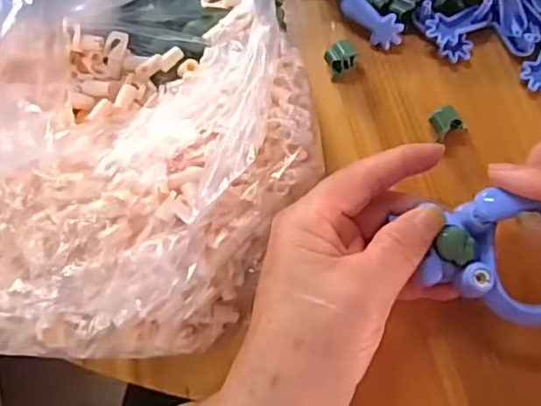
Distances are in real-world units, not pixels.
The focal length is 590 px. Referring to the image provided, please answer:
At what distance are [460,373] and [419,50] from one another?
6.64 inches

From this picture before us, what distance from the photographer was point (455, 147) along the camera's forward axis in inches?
12.21

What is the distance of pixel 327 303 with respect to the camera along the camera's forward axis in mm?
229

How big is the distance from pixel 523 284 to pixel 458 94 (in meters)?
0.104

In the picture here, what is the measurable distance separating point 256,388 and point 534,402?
14.0 centimetres

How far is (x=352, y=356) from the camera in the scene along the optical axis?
0.234m

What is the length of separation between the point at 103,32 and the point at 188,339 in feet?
0.507

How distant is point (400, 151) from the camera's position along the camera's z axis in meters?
0.266

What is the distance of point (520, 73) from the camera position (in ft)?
1.025

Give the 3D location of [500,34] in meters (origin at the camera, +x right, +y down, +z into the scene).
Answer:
(0.132, -0.096, 0.317)

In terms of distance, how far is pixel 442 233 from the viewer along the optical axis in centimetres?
25.8

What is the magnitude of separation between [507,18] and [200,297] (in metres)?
0.219

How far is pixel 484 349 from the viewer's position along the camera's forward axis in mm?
291

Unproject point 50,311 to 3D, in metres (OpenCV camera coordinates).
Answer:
(-0.095, 0.044, 0.277)

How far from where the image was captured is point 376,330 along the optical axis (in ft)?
0.780

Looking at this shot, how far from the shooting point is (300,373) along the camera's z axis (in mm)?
230

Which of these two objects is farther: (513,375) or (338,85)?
(338,85)

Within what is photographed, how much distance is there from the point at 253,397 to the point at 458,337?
4.44 inches

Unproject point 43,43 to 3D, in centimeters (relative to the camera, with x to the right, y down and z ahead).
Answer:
(-11.2, -8.0, 28.9)
